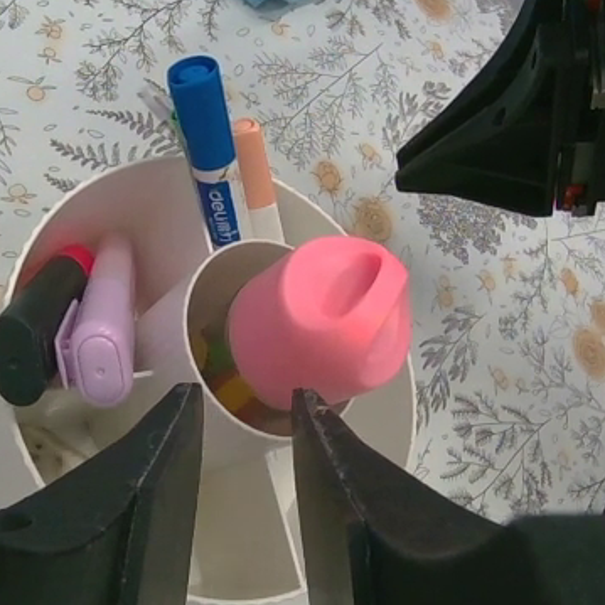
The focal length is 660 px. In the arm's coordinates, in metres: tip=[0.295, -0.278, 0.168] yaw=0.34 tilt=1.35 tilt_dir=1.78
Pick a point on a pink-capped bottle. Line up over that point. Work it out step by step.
Pink-capped bottle: pixel (319, 322)
Spot straight below the gripper: (66, 500)
Gap right in the picture: about 0.015 m
Gap up in the picture: about 0.020 m
Picture right, in the arm's axes = (cos(yaw), sin(yaw)) = (cos(0.34), sin(0.34)) = (0.943, 0.333)
Picture up, in the arm's axes = (-sin(yaw), cos(yaw)) = (-0.333, 0.943)
Move = gap right * picture right + gap up * picture up = 0.015 * (0.943, 0.333) + 0.020 * (-0.333, 0.943) = (0.007, 0.024) m
Goal = tip + move = (0.295, -0.278) + (0.007, 0.024) = (0.302, -0.254) m
Length of the move = sqrt(0.007^2 + 0.024^2) = 0.025 m
Lined up before moving (within 0.02 m)? 0.025 >= 0.02, so no
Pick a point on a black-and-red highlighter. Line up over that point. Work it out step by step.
Black-and-red highlighter: pixel (22, 331)
Spot straight below the gripper: (66, 500)
Gap right in the picture: about -0.046 m
Gap up in the picture: about 0.019 m
Picture right, in the arm's axes = (cos(yaw), sin(yaw)) = (cos(0.34), sin(0.34)) = (0.943, 0.333)
Picture up, in the arm's axes = (-sin(yaw), cos(yaw)) = (-0.333, 0.943)
Move = gap right * picture right + gap up * picture up = -0.046 * (0.943, 0.333) + 0.019 * (-0.333, 0.943) = (-0.050, 0.003) m
Goal = tip + move = (0.295, -0.278) + (-0.050, 0.003) = (0.245, -0.275) m
Length of the move = sqrt((-0.050)^2 + 0.003^2) = 0.050 m
Lined up before moving (within 0.02 m)? 0.050 >= 0.02, so no
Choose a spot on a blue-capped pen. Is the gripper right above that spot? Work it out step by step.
Blue-capped pen: pixel (194, 83)
Spot straight below the gripper: (66, 500)
Gap right in the picture: about -0.015 m (measured in the arm's xy plane; from this camera angle, the point appears right of the landing spot)
Gap up in the picture: about 0.091 m
Picture right, in the arm's axes = (cos(yaw), sin(yaw)) = (cos(0.34), sin(0.34)) = (0.943, 0.333)
Picture up, in the arm's axes = (-sin(yaw), cos(yaw)) = (-0.333, 0.943)
Move = gap right * picture right + gap up * picture up = -0.015 * (0.943, 0.333) + 0.091 * (-0.333, 0.943) = (-0.044, 0.081) m
Goal = tip + move = (0.295, -0.278) + (-0.044, 0.081) = (0.251, -0.197) m
Length of the move = sqrt((-0.044)^2 + 0.081^2) = 0.092 m
Lined up (within 0.02 m)? 0.092 >= 0.02, so no
